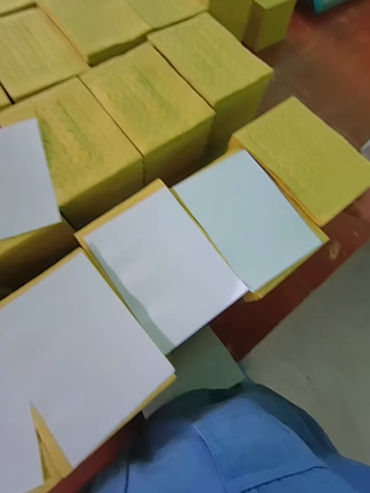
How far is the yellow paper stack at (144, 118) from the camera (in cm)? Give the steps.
Edge pixels: (121, 55), (192, 166)
Physical span ≈ 20.7 cm
Span in pixels = √((192 - 121)² + (166 - 55)²) = 132 px
Focal length ≈ 260 px
Distance = focal length · physical span / span in pixels = 260 · 20.7 / 132 = 40.8 cm
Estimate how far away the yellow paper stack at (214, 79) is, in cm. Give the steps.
Edge pixels: (157, 31), (221, 149)
Physical span ≈ 22.3 cm
Span in pixels = √((221 - 157)² + (149 - 31)²) = 134 px
Distance = focal length · physical span / span in pixels = 260 · 22.3 / 134 = 43.3 cm
